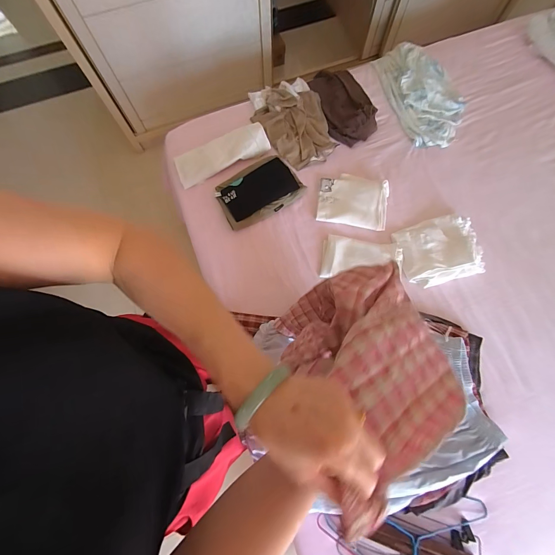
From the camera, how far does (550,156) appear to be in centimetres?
107.3

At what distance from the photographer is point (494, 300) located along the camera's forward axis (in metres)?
0.90

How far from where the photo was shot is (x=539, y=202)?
1.04 m

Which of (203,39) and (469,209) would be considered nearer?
(469,209)

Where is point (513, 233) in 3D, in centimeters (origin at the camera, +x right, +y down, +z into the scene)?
(81.7, -15.3, 99.8)

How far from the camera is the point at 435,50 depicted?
125.0cm

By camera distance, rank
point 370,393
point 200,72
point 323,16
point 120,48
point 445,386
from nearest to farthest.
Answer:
point 370,393
point 445,386
point 120,48
point 200,72
point 323,16

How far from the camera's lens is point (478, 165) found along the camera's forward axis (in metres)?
1.07

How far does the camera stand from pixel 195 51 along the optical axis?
4.202 ft

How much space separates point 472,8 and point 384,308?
2.13m

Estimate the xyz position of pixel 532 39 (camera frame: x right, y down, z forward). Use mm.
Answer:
(1062, -991, 1203)

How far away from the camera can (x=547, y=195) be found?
3.446 ft

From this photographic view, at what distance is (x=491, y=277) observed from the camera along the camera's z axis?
0.93 metres

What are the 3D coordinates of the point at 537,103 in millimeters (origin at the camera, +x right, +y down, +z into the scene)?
(1026, -684, 1138)

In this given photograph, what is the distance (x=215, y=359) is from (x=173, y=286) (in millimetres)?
89

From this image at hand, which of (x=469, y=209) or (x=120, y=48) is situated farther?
(x=120, y=48)

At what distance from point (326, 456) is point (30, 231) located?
27.3 cm

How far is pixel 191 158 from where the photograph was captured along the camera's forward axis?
1.04 meters

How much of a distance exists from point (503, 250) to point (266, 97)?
3.371 feet

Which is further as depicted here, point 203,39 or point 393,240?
point 203,39

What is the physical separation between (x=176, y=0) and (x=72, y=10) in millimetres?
373

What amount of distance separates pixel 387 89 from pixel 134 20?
102.7cm

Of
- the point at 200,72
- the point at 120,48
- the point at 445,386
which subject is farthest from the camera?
the point at 200,72
